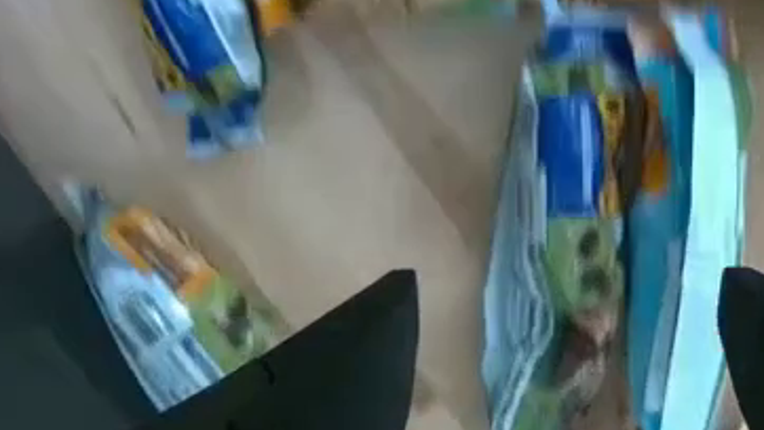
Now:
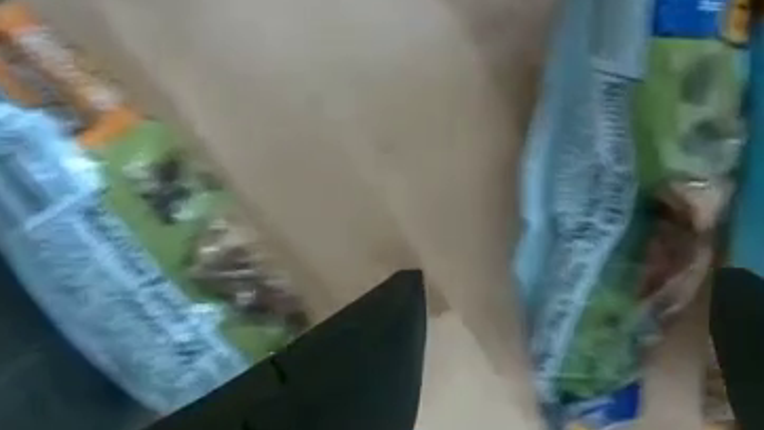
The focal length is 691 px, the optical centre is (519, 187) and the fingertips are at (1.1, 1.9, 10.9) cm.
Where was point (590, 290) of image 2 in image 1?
[526, 386]
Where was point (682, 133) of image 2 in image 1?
[579, 278]
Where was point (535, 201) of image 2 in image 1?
[492, 324]
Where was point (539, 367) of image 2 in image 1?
out of view
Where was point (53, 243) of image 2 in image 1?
[162, 364]
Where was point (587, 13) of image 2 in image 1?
[516, 199]
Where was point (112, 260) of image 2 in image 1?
[199, 374]
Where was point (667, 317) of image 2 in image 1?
[583, 403]
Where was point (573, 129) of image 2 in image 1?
[514, 273]
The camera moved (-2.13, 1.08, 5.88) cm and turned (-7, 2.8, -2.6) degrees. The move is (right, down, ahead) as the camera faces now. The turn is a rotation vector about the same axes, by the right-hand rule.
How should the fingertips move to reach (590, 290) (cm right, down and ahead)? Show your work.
In image 1: (526, 386)
Lens distortion: small
Corrected for the turn = (526, 386) rotated by (7, -2.8, 2.6) degrees = (486, 297)
Shift in x = 486 − 590 = -104 px
Pixels from centre = 486 − 519 = -33 px
Depth = (focal length × move right − pixels from centre × move ahead) / shift = (691 × (-2.13) − (-33) × 5.88) / (-104) = (-1471.83 − (-194.04)) / (-104) = -1277.79 / (-104) = 12.3 cm
Right of the camera = (x − centre x) × depth / focal length = (590 − 519) × 12.3 / 691 = 1.3 cm
Down from the camera = (y − centre y) × depth / focal length = (290 − 187) × 12.3 / 691 = 1.8 cm
From the fingertips = (right, down, depth) − fingertips = (1.3, 1.8, 12.3) − (1.1, 1.9, 10.9) = (0.2, -0.1, 1.4) cm
Between the fingers? maybe
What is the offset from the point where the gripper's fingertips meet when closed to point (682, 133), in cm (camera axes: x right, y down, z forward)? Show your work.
In image 1: (579, 278)
Lens distortion: small
Corrected for the turn = (579, 278) rotated by (7, -2.8, 2.6) degrees = (542, 195)
Shift in x = 542 − 682 = -140 px
Pixels from centre = 542 − 519 = 23 px
Depth = (focal length × move right − pixels from centre × move ahead) / shift = (691 × (-2.13) − 23 × 5.88) / (-140) = (-1471.83 − 135.24) / (-140) = -1607.07 / (-140) = 11.5 cm
Right of the camera = (x − centre x) × depth / focal length = (682 − 519) × 11.5 / 691 = 2.7 cm
Down from the camera = (y − centre y) × depth / focal length = (133 − 187) × 11.5 / 691 = -0.9 cm
From the fingertips = (right, down, depth) − fingertips = (2.7, -0.9, 11.5) − (1.1, 1.9, 10.9) = (1.6, -2.8, 0.6) cm
Between the fingers? no
